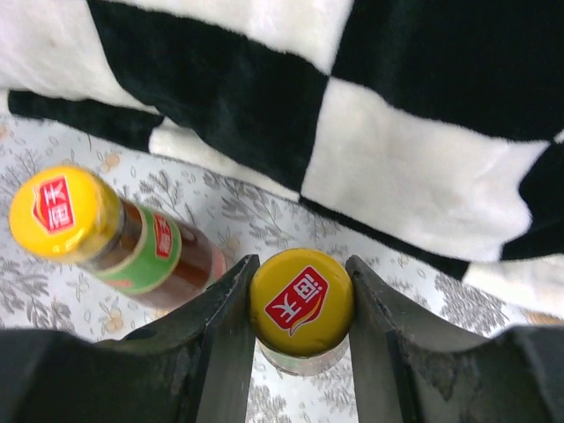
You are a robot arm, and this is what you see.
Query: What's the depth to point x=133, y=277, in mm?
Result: 165 millimeters
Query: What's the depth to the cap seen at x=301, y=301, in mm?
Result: 110 millimeters
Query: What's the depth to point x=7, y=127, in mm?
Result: 372 millimeters
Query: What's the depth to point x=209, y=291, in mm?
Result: 105 millimeters
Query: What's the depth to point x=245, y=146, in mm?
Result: 274 millimeters
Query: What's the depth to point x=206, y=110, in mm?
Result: 269 millimeters
